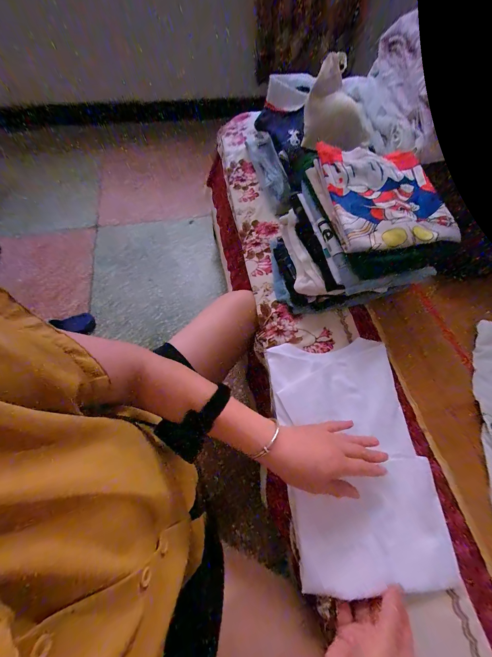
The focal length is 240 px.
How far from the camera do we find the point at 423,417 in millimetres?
423

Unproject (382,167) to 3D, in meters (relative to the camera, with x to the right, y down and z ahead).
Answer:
(0.245, -0.288, 0.435)

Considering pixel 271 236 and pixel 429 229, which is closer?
pixel 429 229

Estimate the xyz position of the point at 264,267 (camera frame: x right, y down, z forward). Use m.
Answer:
(0.042, -0.137, 0.549)

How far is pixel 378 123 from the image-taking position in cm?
64.2

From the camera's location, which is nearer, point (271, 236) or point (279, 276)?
point (279, 276)

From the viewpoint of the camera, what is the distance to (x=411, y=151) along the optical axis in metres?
0.60

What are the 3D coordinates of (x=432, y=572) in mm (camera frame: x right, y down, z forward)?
(243, 317, 316)

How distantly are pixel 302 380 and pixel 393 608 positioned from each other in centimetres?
28.4

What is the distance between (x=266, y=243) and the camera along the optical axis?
583mm

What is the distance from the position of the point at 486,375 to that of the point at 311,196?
46.1cm

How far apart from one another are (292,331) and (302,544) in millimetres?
332

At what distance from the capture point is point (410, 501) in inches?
13.74

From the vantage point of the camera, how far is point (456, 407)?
425mm

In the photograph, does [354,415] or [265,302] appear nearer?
[354,415]

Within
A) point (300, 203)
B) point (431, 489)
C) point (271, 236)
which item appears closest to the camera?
point (431, 489)

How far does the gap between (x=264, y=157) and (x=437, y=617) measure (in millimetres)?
922

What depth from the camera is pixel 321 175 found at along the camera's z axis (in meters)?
0.43

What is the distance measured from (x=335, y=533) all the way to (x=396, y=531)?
8.2 cm

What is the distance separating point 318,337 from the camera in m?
0.48

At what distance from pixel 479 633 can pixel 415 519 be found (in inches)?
5.35

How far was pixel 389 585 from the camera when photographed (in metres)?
0.30

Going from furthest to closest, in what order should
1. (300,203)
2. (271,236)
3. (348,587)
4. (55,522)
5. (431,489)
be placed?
(271,236) > (300,203) > (431,489) > (348,587) > (55,522)
